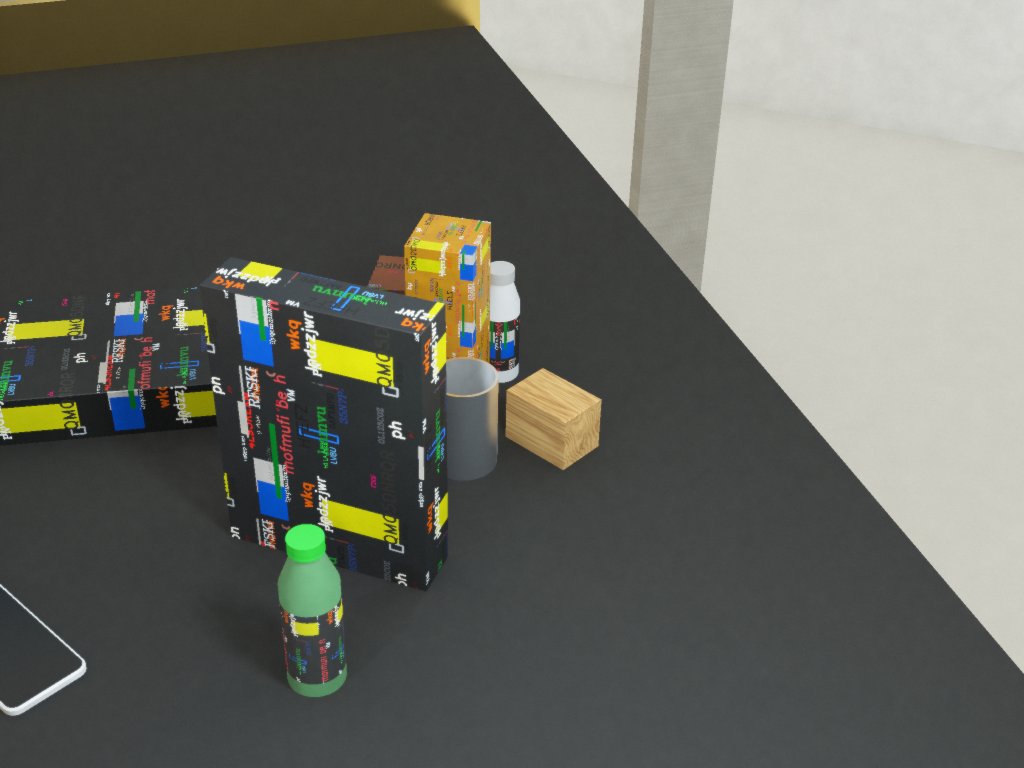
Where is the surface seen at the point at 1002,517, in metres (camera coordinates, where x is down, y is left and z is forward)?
(0.261, -0.957, 2.713)

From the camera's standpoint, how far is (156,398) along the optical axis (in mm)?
1409

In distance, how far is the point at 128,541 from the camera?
4.250ft

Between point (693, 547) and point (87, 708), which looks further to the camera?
point (693, 547)

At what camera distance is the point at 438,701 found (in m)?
1.144

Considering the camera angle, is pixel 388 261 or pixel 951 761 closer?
pixel 951 761

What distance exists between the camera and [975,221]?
12.138ft

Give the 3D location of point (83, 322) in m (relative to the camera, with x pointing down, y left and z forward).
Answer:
(-0.066, 0.462, 1.497)

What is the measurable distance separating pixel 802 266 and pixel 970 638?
235.6 cm

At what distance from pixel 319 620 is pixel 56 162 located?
107.8 cm

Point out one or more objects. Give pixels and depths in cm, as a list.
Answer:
- mug (471, 418): 133.5 cm

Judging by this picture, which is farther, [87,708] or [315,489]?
[315,489]

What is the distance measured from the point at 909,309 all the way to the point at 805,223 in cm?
45.6

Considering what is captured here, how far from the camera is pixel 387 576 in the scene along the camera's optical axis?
49.42 inches

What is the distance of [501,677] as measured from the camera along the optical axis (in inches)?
45.93

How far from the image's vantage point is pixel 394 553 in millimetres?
1235

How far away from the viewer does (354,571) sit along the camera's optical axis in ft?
4.161

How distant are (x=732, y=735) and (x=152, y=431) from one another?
0.672 m
